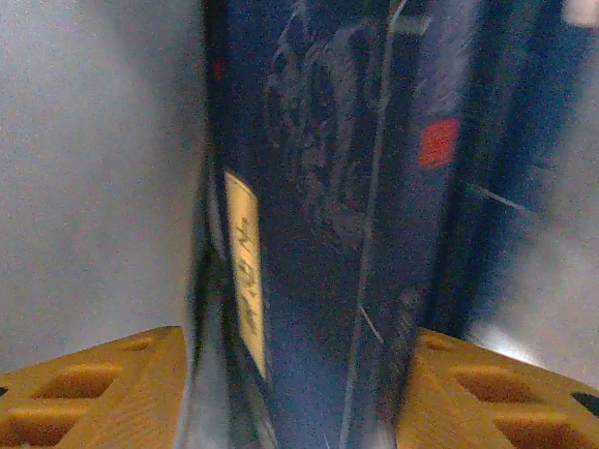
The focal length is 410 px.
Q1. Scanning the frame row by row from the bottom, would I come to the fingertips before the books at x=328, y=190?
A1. Yes.

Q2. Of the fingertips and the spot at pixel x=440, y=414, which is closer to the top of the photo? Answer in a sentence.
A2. The fingertips are nearer the top of the photo than the spot at pixel x=440, y=414.

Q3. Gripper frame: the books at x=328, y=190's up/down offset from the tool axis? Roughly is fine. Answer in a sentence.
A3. Looking through the wrist camera, the vertical separation between the gripper's forward line and the books at x=328, y=190 is 0.04 metres up.

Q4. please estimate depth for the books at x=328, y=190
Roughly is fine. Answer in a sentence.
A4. From the look of it, the books at x=328, y=190 are 0.08 metres from the camera.

